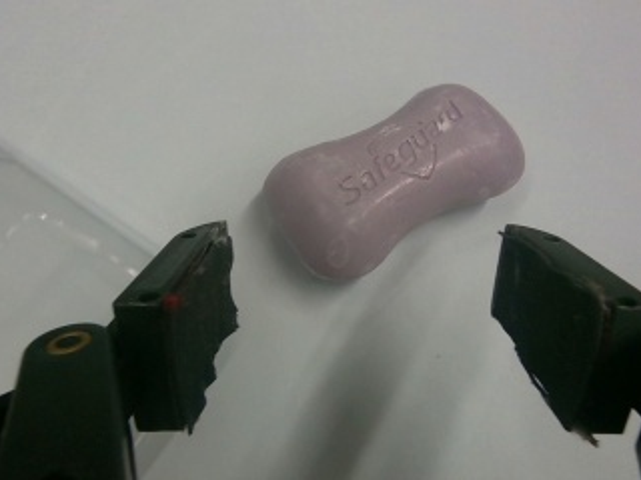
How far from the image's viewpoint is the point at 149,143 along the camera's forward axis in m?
0.183

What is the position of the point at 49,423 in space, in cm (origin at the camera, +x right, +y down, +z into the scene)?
(-3.5, 2.3, 5.5)

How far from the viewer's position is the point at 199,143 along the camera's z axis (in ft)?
0.601

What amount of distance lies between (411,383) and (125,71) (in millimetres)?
183

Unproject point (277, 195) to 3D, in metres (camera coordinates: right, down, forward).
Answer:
(-0.014, -0.015, 0.144)

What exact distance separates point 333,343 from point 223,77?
0.130 metres

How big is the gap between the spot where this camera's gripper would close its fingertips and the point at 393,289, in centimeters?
4.8

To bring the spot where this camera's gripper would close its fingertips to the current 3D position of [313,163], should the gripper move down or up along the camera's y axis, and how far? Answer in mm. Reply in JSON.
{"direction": "up", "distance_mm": 33}

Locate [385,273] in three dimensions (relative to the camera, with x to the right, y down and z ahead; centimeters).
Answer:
(2.4, 1.2, 16.0)

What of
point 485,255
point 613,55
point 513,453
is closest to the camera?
point 513,453

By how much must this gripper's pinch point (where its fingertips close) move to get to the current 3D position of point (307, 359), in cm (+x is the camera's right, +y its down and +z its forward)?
(-1.5, 3.3, 3.3)

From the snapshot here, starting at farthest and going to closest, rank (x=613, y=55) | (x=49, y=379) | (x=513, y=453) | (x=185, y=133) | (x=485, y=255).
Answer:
1. (x=613, y=55)
2. (x=185, y=133)
3. (x=485, y=255)
4. (x=513, y=453)
5. (x=49, y=379)

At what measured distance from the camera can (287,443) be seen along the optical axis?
136 mm

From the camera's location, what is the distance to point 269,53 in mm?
205

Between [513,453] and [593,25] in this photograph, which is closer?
[513,453]

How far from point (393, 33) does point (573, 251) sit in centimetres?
16.5

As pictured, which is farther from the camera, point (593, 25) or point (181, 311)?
point (593, 25)

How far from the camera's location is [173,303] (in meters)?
0.071

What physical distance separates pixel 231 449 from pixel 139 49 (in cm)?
18.1

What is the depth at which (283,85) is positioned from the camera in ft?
0.646

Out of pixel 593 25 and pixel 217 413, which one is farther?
pixel 593 25

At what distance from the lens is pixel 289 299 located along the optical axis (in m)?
0.155

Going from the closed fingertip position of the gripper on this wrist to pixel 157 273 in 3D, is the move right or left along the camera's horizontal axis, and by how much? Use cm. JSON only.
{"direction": "left", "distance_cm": 4.0}

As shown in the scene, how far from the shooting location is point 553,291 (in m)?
0.080

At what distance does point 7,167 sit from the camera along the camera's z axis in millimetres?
177

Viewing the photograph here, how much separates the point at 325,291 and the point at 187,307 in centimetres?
8.5

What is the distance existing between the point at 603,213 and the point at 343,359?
0.119 meters
